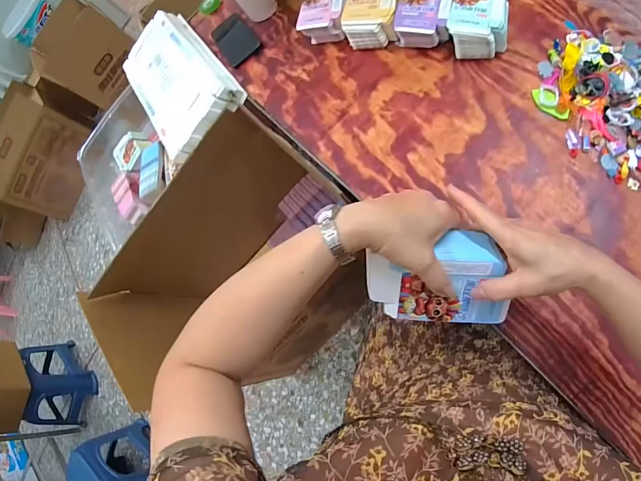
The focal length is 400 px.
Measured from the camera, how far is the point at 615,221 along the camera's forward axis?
44.1 centimetres

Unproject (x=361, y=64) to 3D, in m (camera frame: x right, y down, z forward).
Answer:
(0.064, -0.308, 0.641)

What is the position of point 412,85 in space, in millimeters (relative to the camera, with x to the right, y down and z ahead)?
(143, -252, 592)

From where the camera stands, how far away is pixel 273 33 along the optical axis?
73.5 cm

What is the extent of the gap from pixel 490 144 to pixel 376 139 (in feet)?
0.578

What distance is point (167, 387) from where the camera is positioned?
287 mm

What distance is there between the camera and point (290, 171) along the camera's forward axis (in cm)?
105.8

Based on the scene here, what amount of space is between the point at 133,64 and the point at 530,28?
90.4 centimetres

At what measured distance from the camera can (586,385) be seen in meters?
0.419

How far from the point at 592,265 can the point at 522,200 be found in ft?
0.750

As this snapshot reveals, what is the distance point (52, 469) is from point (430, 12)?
2.673 metres

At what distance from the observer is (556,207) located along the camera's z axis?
478 millimetres

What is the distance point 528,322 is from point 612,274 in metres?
0.209

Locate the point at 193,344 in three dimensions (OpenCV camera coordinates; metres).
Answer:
(-0.106, 0.083, 0.304)

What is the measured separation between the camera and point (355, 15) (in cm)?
60.5

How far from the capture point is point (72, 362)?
1.621 metres

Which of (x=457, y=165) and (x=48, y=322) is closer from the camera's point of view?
(x=457, y=165)

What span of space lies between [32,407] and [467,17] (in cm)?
192.9

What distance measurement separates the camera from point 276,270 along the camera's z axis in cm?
31.7
